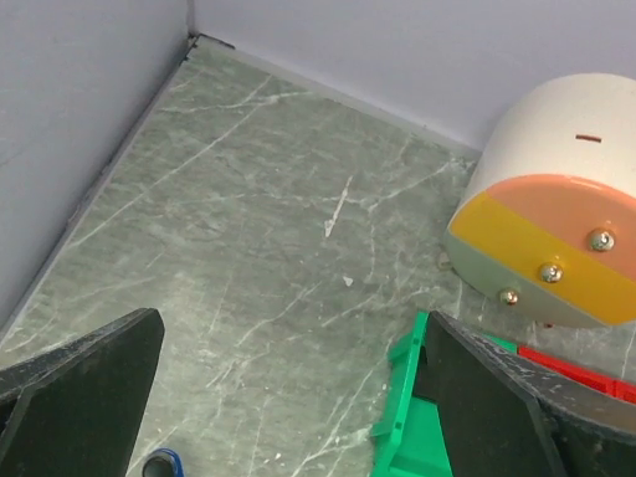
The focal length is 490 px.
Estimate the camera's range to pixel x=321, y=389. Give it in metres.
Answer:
0.545 m.
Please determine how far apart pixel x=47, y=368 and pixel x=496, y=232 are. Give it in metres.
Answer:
0.493 m.
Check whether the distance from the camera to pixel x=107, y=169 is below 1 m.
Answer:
Yes.
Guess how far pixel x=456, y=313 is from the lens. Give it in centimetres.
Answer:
62.4 cm.
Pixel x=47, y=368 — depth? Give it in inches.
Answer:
3.8 in.
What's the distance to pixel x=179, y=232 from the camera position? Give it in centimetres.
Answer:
59.3 cm.
